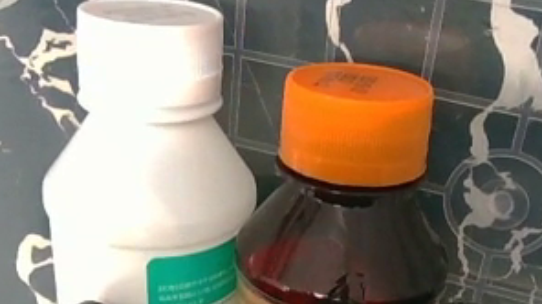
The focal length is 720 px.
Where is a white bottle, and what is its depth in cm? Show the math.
Pixel: (151, 189)
Endpoints: (52, 227), (238, 227)
Size in the image = 238 - 52 = 186 px
Real size ~ 3.9 cm
Depth = focal length * real size / size in the image = 720 * 3.9 / 186 = 15.1 cm
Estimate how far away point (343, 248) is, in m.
0.14
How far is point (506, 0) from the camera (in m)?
0.14
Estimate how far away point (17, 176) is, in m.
0.21
